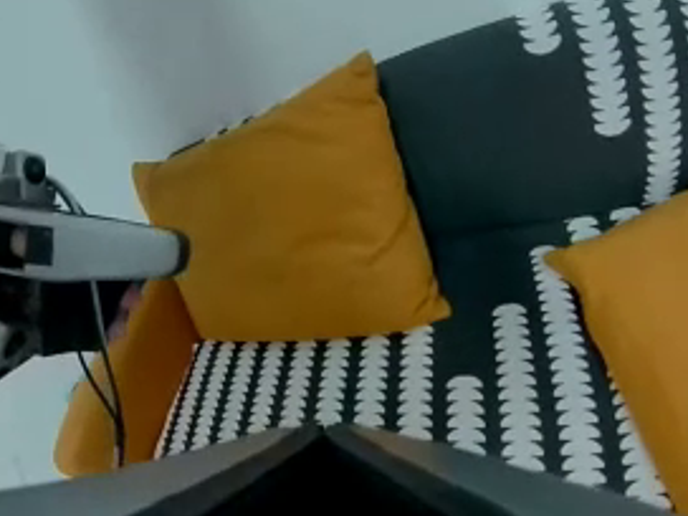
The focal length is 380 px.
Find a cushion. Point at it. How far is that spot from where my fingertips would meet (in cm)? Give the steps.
Where the fingertips would meet: at (306, 408), depth ≈ 10.7 cm
Cushion: at (294, 208), depth ≈ 51.5 cm
Ahead = object depth - fingertip depth = 51.5 - 10.7 = 40.8 cm
Right of the fingertips ≈ -4.2 cm
Down from the fingertips ≈ -8.1 cm
Straight-line distance = √(ahead² + right² + down²) = √(40.8² + (-4.2)² + (-8.1)²) = 41.8 cm
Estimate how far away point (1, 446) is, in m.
0.869
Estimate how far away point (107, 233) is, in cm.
16.2
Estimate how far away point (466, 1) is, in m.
0.452
